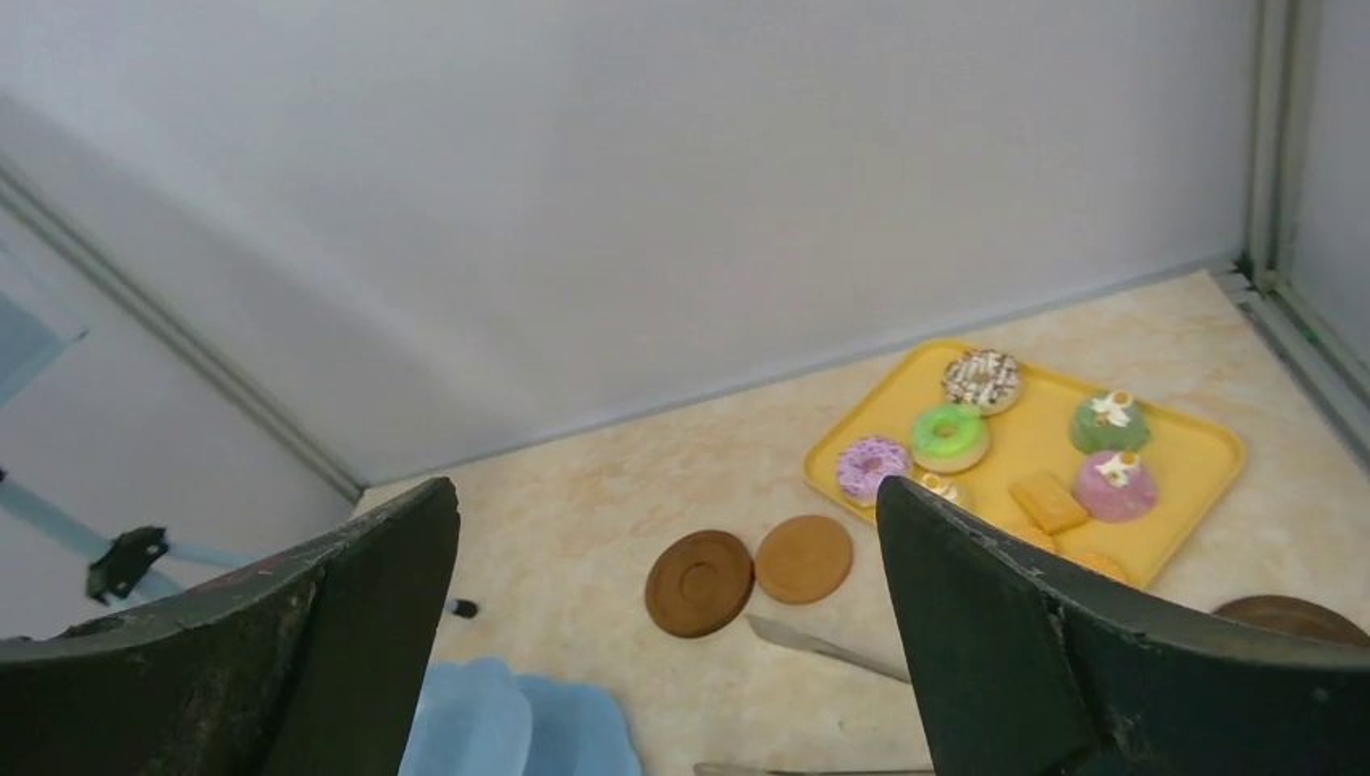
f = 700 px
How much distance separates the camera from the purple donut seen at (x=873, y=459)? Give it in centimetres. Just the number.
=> 62.9
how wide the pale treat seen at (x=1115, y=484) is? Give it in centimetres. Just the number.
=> 5.1
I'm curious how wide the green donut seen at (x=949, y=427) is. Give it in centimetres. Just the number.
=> 6.3
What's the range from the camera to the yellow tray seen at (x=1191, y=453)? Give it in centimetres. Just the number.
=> 53.6
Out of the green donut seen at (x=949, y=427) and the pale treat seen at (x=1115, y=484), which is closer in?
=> pale treat
